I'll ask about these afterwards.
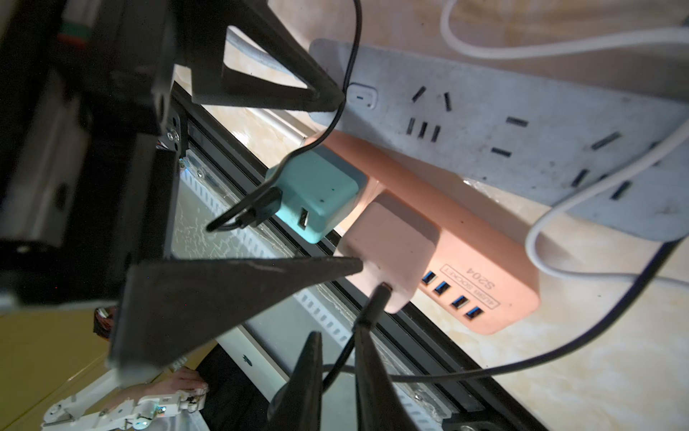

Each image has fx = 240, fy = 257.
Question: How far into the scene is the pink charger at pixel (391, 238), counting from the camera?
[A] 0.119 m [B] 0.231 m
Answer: [A] 0.119 m

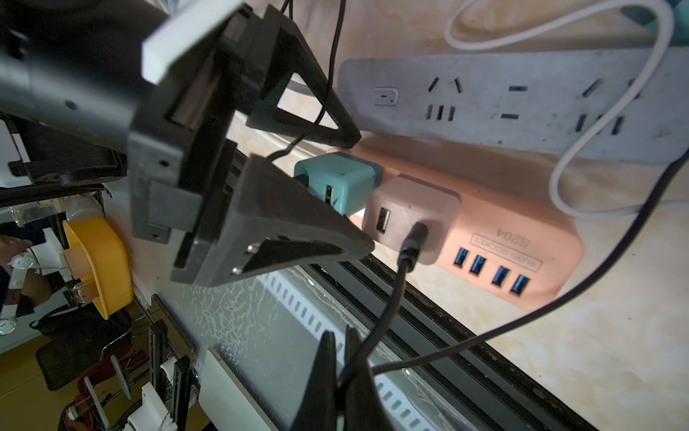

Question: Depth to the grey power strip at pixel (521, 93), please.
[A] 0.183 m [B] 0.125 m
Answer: [B] 0.125 m

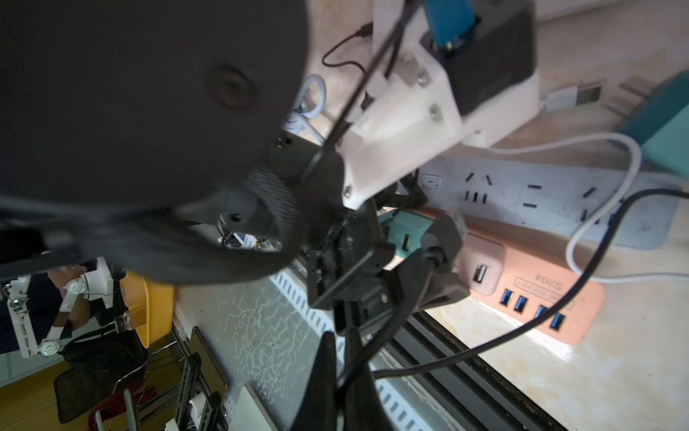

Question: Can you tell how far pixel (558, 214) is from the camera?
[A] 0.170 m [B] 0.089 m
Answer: [A] 0.170 m

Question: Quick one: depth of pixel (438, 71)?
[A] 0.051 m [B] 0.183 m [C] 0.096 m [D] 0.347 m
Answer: [C] 0.096 m

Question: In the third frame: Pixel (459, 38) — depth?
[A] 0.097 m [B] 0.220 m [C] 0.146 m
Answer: [A] 0.097 m

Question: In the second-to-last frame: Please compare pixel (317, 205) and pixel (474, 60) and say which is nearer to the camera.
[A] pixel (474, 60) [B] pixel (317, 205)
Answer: [B] pixel (317, 205)

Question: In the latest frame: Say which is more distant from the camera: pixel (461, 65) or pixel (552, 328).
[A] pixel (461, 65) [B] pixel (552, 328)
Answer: [B] pixel (552, 328)

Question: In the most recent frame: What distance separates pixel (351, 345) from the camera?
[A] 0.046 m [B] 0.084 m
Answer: [B] 0.084 m

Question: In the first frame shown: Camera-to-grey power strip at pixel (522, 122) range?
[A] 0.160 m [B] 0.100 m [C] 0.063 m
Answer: [B] 0.100 m

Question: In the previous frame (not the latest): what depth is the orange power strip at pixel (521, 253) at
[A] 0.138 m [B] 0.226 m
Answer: [A] 0.138 m

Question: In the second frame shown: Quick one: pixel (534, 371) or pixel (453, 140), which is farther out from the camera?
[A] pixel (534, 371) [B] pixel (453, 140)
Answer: [A] pixel (534, 371)

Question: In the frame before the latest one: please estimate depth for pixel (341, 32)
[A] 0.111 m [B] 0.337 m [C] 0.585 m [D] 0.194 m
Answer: [D] 0.194 m

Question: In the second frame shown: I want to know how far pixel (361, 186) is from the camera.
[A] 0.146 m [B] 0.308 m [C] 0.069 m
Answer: [A] 0.146 m

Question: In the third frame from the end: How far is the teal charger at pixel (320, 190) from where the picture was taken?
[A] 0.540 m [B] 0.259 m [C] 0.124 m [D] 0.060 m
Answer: [C] 0.124 m

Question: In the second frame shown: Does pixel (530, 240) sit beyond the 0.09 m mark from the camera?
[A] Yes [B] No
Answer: [A] Yes

